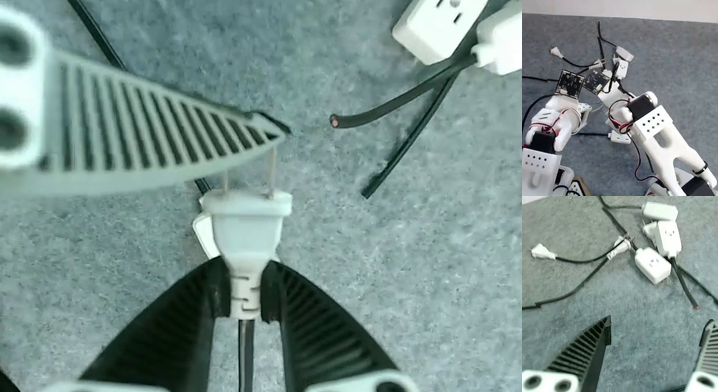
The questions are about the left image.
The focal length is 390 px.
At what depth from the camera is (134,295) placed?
221mm

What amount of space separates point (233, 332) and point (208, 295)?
12.9cm

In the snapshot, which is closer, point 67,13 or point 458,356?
point 67,13

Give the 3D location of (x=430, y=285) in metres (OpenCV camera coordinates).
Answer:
(0.104, 0.055, 0.234)

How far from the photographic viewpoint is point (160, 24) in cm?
20.1

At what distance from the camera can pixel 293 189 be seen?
21.9cm

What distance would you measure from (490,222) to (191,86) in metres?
0.193

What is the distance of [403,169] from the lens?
0.222 meters

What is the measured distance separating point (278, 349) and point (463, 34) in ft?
0.660

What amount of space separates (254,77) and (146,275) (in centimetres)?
12.4

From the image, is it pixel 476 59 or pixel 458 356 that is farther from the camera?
pixel 458 356

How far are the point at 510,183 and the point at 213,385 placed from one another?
21.5 cm

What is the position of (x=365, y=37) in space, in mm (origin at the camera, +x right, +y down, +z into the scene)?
(57, -87, 210)

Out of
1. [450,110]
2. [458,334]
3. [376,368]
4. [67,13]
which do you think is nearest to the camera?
[376,368]

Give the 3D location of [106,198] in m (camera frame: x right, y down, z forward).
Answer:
(-0.083, 0.001, 0.212)

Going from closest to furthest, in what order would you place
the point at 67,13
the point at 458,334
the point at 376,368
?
the point at 376,368 → the point at 67,13 → the point at 458,334

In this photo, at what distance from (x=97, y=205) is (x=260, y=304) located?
0.129m

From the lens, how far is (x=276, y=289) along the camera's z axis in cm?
11.5

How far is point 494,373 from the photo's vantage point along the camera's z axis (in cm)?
24.6

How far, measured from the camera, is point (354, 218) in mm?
224

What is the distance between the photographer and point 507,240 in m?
0.234

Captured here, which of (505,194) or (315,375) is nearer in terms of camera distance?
(315,375)

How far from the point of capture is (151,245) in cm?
21.7
